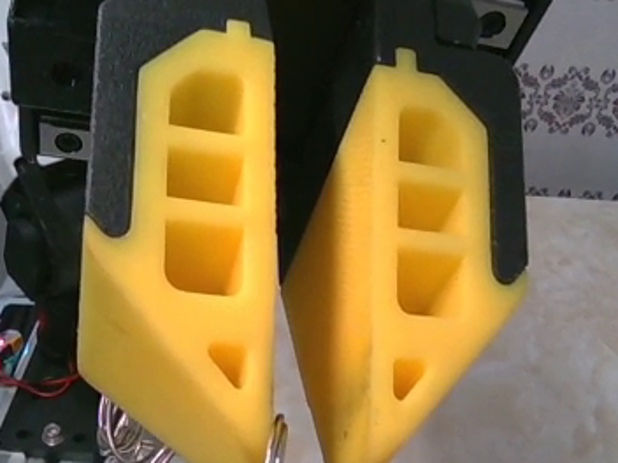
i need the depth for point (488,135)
Around 0.115m.
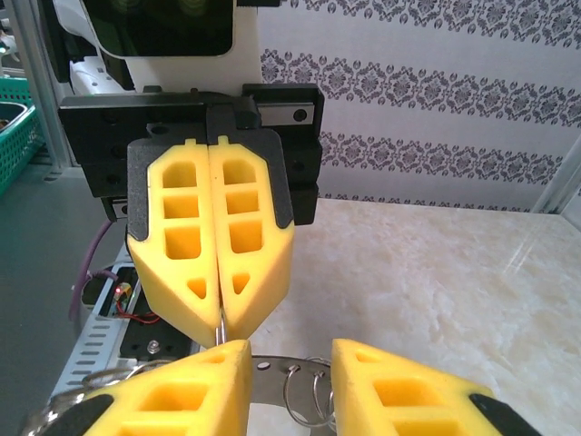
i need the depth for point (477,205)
Around 0.804m.
